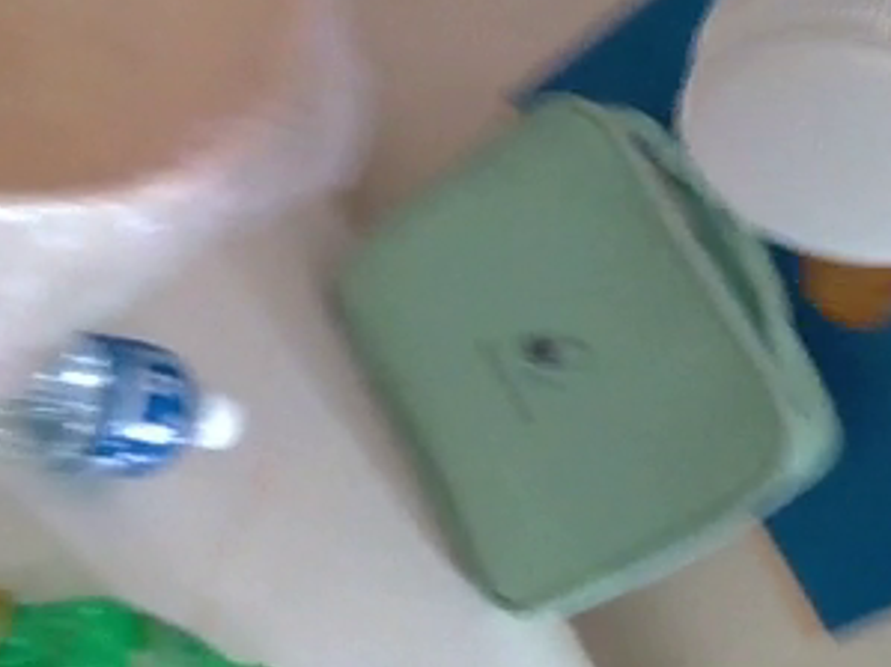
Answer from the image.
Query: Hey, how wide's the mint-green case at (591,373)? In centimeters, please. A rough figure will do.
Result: 24 cm
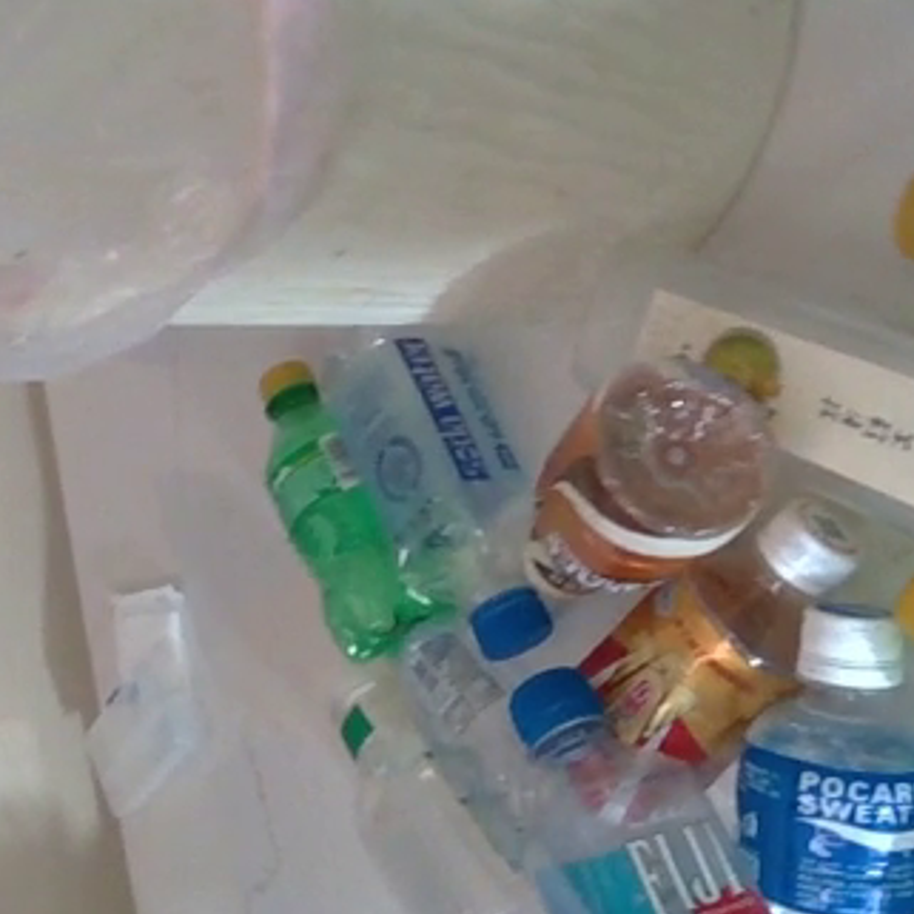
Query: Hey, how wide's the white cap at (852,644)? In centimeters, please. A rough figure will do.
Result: 3 cm
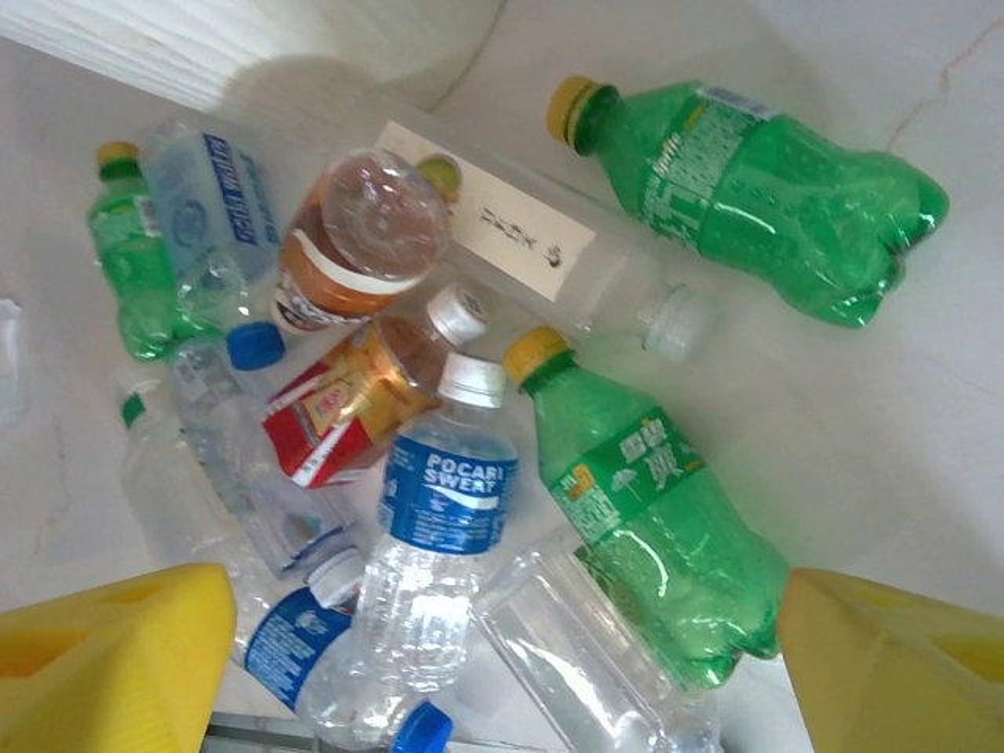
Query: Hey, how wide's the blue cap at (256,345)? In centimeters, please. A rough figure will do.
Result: 3 cm
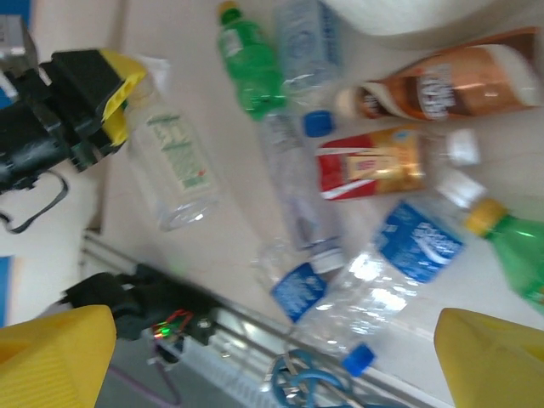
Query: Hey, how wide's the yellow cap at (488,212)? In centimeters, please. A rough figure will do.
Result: 2 cm
